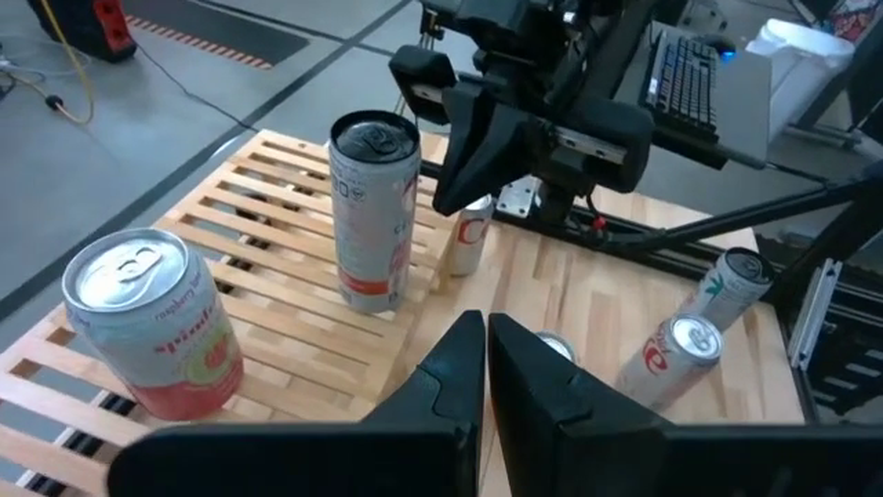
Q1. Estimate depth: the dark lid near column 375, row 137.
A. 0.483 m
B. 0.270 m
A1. B. 0.270 m

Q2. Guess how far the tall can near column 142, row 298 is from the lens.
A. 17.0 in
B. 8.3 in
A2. B. 8.3 in

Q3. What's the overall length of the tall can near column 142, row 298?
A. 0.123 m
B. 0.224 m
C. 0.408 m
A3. A. 0.123 m

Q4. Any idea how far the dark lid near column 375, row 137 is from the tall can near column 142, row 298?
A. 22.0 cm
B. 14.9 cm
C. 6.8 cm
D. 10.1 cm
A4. B. 14.9 cm

